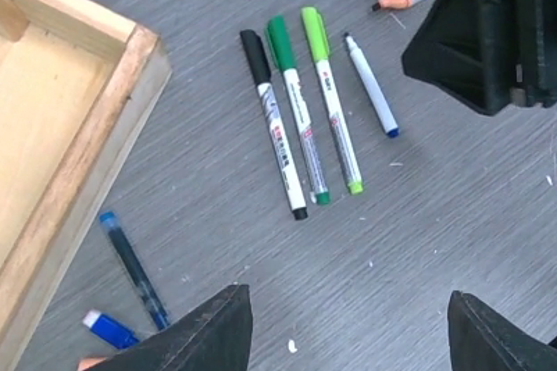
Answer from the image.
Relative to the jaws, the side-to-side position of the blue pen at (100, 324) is 16 cm to the left.
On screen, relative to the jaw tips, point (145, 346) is lower.
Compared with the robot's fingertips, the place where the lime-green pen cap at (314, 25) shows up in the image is higher.
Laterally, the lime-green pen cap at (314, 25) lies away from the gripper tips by 3 cm to the left.
